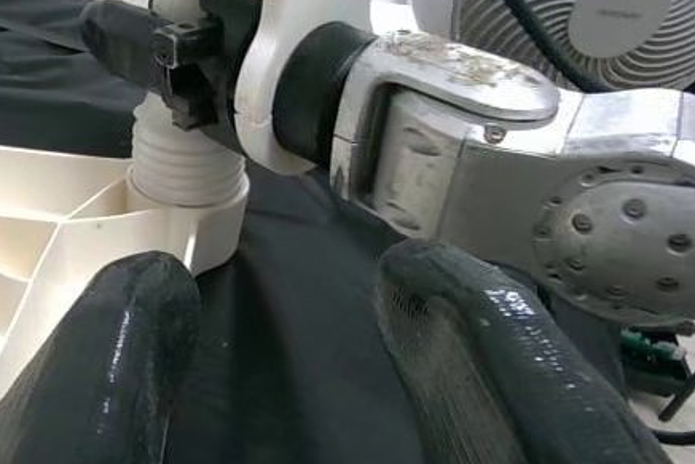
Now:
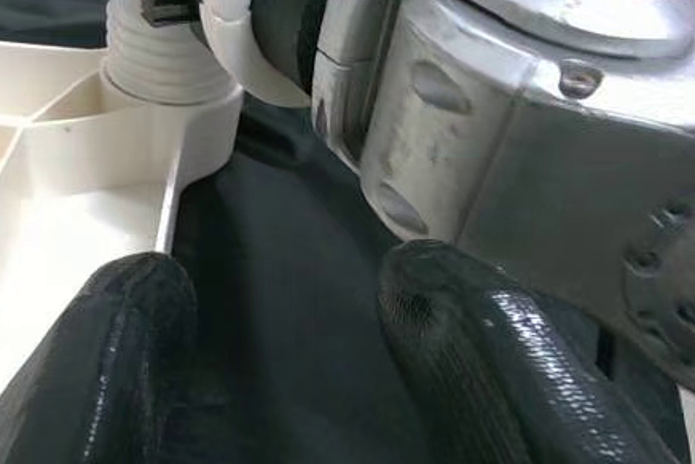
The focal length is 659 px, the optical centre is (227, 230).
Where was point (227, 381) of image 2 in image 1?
[278, 388]
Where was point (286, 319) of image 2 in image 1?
[322, 345]
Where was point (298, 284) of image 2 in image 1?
[330, 319]
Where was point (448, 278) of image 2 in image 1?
on the gripper
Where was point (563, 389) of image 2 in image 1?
on the gripper
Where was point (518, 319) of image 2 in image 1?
on the gripper
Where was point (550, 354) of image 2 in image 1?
on the gripper
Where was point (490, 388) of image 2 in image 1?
on the gripper
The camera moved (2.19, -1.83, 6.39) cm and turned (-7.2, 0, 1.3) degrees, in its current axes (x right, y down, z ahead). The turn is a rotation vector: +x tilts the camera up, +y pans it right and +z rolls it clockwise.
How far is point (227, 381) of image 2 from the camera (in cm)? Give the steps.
In image 1: (278, 388)
Lens distortion: small
Without the rotation = (278, 388) rotated by (7.2, 0, -1.3) degrees = (279, 301)
Parallax in y = 301 - 381 = -80 px
Pixels from centre = 301 - 230 = 71 px
Depth = (focal length × move down - pixels from centre × move ahead) / parallax = (659 × (-1.83) - 71 × 6.39) / (-80) = (-1205.97 - 453.69) / (-80) = -1659.66 / (-80) = 20.7 cm
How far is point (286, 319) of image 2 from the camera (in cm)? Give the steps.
In image 1: (322, 345)
Lens distortion: small
Without the rotation = (322, 345) rotated by (7.2, 0, -1.3) degrees = (322, 259)
Parallax in y = 259 - 319 = -60 px
Pixels from centre = 259 - 230 = 29 px
Depth = (focal length × move down - pixels from centre × move ahead) / parallax = (659 × (-1.83) - 29 × 6.39) / (-60) = (-1205.97 - 185.31) / (-60) = -1391.28 / (-60) = 23.2 cm
